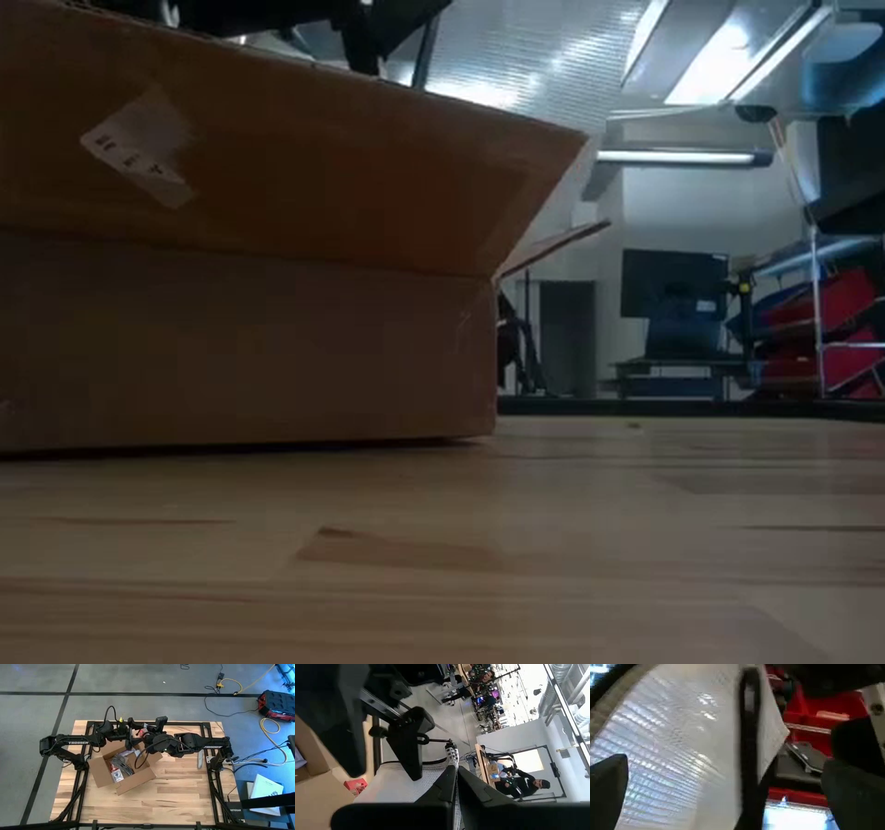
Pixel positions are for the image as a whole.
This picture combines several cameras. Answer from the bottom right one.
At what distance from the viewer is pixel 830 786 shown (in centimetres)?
10.8

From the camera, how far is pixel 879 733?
0.166 metres

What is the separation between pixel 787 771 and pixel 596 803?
1.066 meters

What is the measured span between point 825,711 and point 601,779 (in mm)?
2384

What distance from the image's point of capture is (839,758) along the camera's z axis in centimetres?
18.4

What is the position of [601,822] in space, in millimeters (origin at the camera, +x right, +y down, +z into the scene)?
(-39, 22, 82)

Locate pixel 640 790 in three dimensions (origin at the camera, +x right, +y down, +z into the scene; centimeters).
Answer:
(-3.9, 1.7, 11.5)

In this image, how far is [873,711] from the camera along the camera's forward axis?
0.166 metres

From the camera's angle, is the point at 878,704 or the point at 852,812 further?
the point at 878,704

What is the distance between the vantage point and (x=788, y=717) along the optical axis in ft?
7.446

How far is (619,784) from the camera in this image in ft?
0.309

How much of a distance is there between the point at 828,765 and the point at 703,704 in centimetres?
5.4

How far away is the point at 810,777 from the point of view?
3.650 feet

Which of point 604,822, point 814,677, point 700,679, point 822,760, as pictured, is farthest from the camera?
point 822,760

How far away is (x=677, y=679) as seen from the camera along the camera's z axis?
0.107 m

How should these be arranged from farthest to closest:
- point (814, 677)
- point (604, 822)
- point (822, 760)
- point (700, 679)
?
point (822, 760) > point (814, 677) > point (700, 679) > point (604, 822)

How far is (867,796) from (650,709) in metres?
0.074

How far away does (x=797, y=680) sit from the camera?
0.525 feet

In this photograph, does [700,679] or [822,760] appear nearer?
[700,679]

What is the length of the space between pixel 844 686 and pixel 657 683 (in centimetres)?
10.1

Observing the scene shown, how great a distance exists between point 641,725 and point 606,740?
14 millimetres

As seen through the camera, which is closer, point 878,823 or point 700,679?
point 878,823

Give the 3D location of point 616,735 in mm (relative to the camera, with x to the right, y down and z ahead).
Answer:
(-41, -4, 95)
